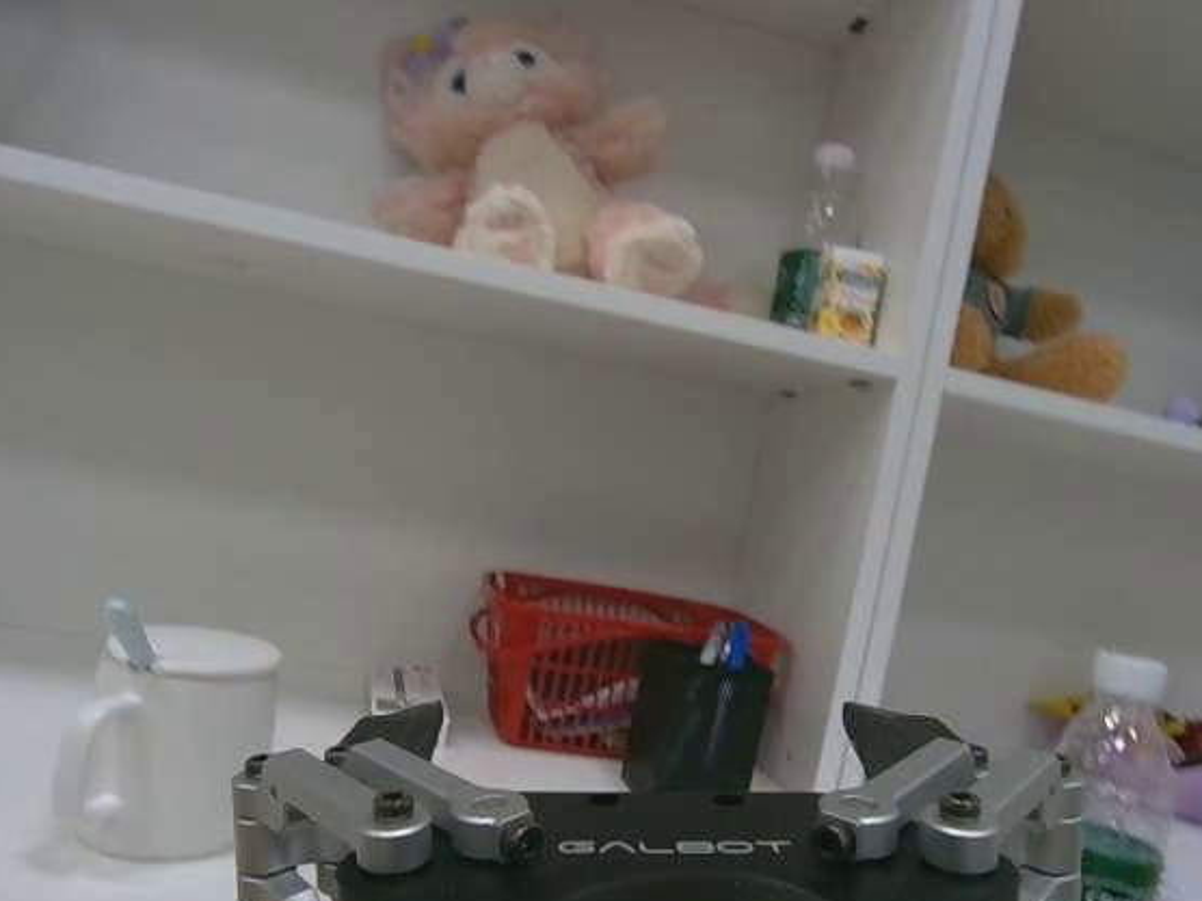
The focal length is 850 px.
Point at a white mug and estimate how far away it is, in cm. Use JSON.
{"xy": [174, 729], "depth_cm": 39.8}
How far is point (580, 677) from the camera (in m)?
0.651
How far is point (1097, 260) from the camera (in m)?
0.905
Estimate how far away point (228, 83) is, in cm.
72.2
